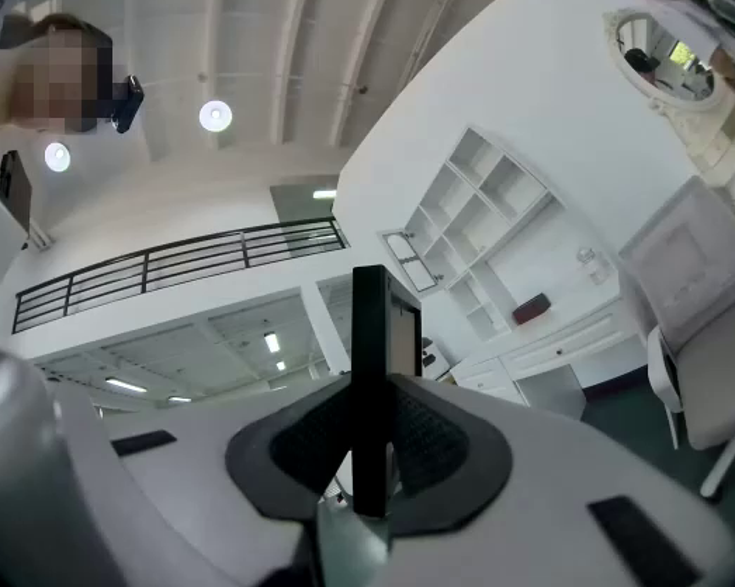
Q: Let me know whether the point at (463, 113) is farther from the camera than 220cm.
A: nope
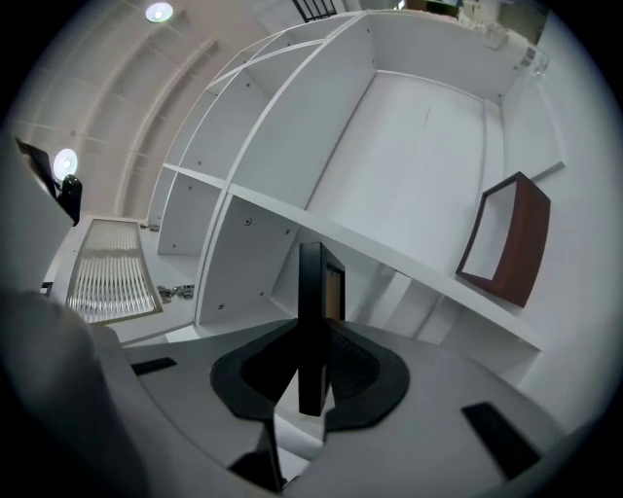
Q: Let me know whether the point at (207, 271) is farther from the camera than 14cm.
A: yep
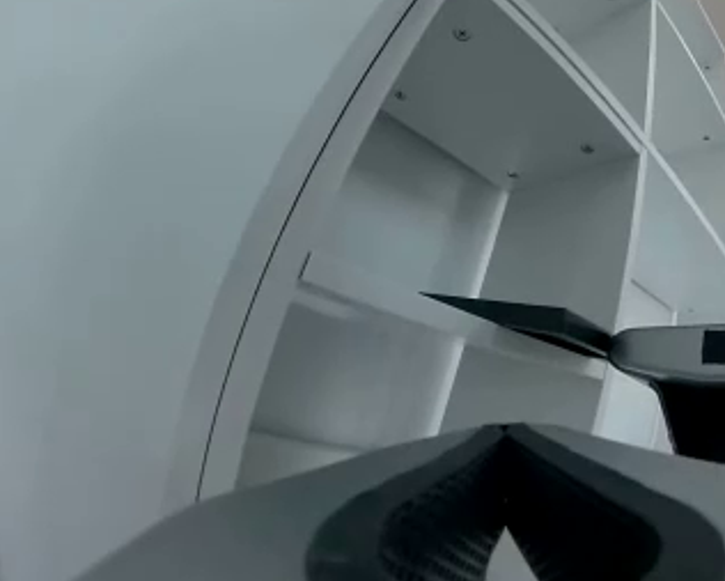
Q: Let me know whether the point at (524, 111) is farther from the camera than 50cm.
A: nope
